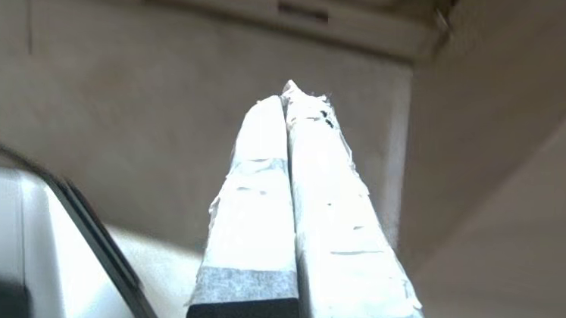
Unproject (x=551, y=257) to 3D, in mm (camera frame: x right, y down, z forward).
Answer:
(165, 60, 314)

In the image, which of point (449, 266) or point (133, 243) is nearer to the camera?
point (449, 266)

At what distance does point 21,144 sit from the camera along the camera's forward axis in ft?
2.306

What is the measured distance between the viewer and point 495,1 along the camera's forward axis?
45.6 centimetres

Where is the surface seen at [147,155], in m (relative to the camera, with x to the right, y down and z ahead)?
(-0.202, -0.005, 0.708)

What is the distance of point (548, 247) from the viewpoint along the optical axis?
319 mm

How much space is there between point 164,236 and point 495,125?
0.455m

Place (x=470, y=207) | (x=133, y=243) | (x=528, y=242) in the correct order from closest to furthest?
(x=528, y=242)
(x=470, y=207)
(x=133, y=243)

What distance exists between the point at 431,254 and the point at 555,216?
22.3 centimetres

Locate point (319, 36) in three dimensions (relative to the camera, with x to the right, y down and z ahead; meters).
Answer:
(0.056, -0.193, 0.764)

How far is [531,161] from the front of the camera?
0.355 m

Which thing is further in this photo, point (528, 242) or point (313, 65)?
point (313, 65)

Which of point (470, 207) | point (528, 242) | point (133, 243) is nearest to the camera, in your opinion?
point (528, 242)

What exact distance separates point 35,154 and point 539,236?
0.654 m

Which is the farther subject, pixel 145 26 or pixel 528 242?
pixel 145 26

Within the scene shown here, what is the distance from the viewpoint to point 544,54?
14.06 inches

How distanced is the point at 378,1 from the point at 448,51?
0.138 m

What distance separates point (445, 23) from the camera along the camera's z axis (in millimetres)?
584

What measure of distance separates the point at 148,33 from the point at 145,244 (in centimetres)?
33.1

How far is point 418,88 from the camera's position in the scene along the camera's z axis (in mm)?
666

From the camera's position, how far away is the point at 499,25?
438 mm

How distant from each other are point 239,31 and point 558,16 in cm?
50.2

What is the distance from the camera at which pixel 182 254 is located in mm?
677
